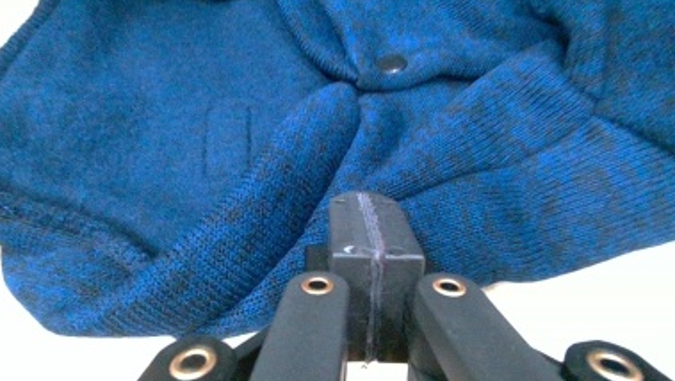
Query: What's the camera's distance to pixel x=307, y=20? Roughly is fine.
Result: Pixel x=307, y=20 sits about 161 millimeters away.
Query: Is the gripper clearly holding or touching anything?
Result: Not clearly; it's over blue fabric
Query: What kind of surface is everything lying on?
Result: A plain white surface
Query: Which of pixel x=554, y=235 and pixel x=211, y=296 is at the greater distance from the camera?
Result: I think pixel x=554, y=235.
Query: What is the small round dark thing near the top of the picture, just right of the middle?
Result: It looks like a dark snap button.
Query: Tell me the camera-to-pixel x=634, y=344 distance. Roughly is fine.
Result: Roughly 118 millimeters from the viewpoint.
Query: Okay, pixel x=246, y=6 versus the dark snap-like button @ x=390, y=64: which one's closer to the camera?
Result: The dark snap-like button @ x=390, y=64.
